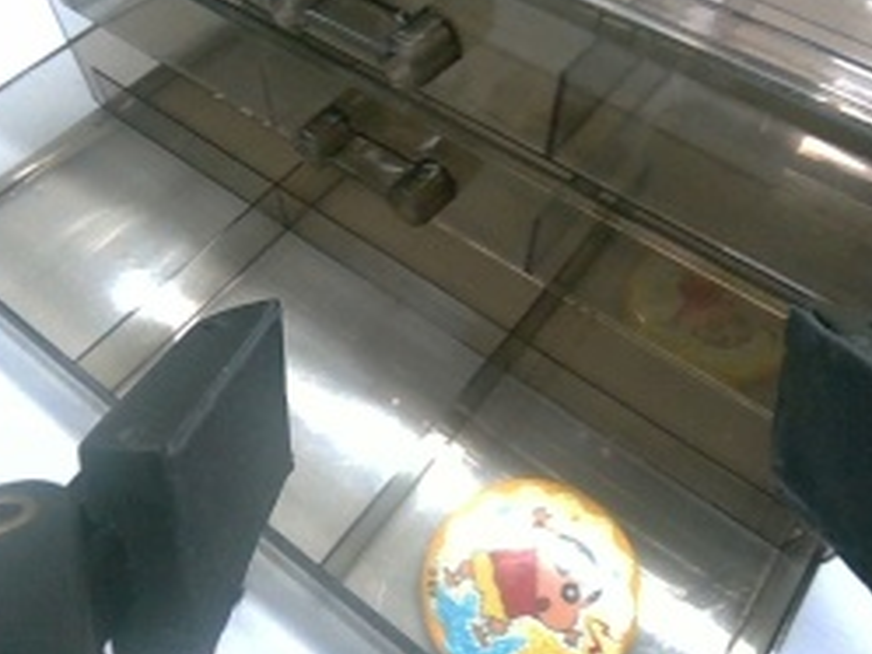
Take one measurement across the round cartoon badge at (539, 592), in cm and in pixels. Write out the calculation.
True span ≈ 4.2 cm
Endpoints: (425, 592), (635, 592)
Span in pixels = 635 - 425 = 210 px
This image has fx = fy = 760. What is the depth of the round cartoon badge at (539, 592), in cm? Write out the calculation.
Distance from the camera = focal length · true span / span in pixels = 760 · 4.2 / 210 = 15.2 cm
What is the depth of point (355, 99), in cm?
15.3
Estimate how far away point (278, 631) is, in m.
0.154
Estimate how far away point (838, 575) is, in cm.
16.4
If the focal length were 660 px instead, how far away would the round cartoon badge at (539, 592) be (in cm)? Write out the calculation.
Distance from the camera = focal length · true span / span in pixels = 660 · 4.2 / 210 = 13.2 cm
